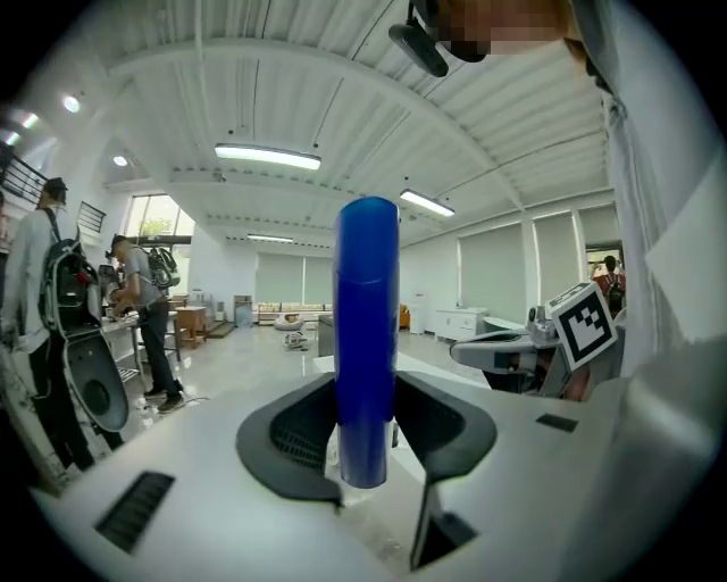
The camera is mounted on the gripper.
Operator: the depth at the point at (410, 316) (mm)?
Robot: The depth is 4690 millimeters.
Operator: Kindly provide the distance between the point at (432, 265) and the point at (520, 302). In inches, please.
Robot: Straight line: 91.4 inches.
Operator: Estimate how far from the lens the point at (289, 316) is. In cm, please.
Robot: I'd say 491.7 centimeters.
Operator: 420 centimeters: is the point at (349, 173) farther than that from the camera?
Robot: No
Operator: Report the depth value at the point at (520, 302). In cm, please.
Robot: About 259.4 centimeters.
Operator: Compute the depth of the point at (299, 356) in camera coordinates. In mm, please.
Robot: Looks like 2771 millimeters.
